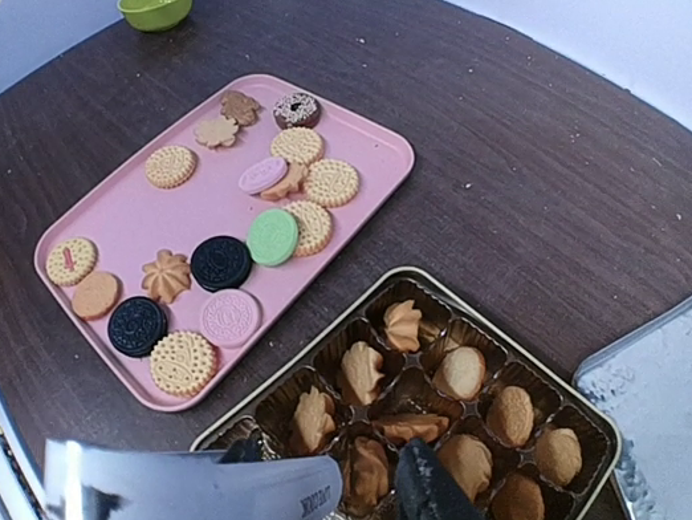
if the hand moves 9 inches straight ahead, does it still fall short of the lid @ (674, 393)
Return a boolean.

False

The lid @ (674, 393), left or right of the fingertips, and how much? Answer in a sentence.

To line the gripper up with the lid @ (674, 393), it needs to move 26.4 centimeters to the right.

